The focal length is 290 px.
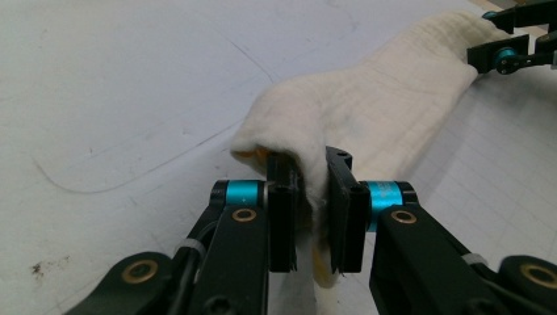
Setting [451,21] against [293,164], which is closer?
[293,164]

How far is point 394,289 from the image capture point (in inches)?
2.61

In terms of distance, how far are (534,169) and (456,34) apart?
0.129 meters

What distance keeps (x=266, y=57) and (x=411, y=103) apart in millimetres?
111

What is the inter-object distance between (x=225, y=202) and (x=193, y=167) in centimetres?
7.7

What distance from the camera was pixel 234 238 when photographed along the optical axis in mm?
62

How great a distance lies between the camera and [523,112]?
9.50 inches

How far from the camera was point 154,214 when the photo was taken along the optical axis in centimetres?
13.4

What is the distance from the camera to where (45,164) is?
0.454 ft

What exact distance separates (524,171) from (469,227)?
0.261ft

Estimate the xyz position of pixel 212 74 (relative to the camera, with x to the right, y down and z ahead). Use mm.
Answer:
(-45, -57, 198)

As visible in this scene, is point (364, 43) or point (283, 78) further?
point (364, 43)

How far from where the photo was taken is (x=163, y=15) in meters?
0.228

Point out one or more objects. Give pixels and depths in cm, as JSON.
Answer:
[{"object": "towel", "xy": [381, 112], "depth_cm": 18.0}]

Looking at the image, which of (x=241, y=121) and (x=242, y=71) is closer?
(x=241, y=121)

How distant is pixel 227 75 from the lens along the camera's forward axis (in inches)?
7.85

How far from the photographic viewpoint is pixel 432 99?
0.649 ft

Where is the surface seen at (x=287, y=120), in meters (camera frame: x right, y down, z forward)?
(0.003, -0.012, 0.095)
